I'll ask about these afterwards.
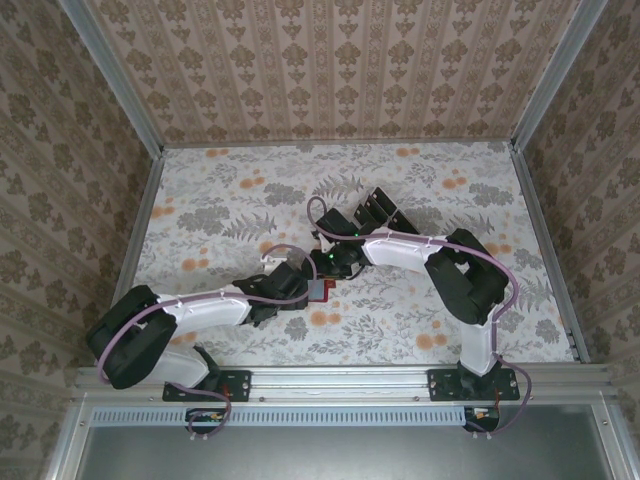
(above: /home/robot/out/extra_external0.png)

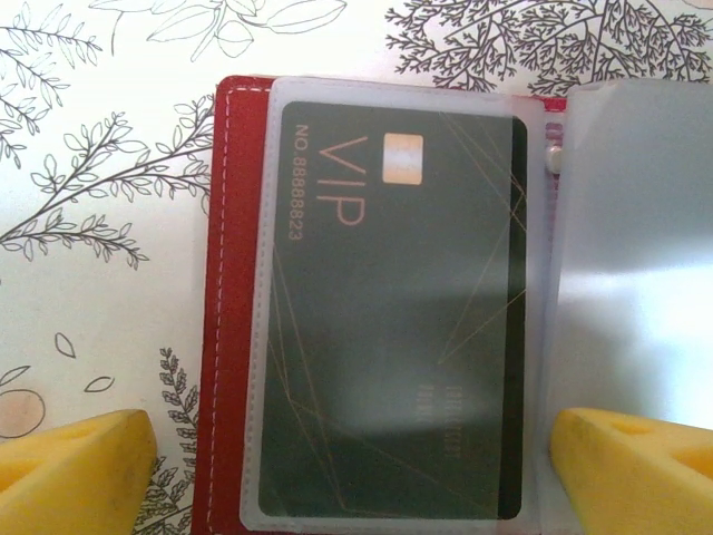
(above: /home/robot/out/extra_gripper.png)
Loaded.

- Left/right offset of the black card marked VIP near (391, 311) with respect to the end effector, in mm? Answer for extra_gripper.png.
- About 5 mm to the right, I think.
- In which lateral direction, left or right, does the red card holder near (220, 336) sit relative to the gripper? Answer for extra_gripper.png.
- The red card holder near (220, 336)? left.
